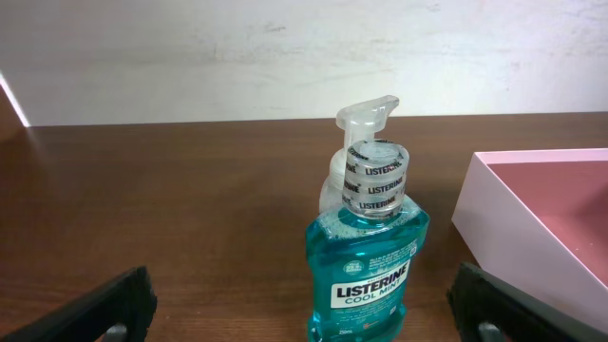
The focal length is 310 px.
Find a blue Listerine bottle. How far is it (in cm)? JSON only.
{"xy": [366, 234], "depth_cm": 16.5}
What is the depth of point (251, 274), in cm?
30.6
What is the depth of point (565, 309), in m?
0.205
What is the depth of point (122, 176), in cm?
46.2
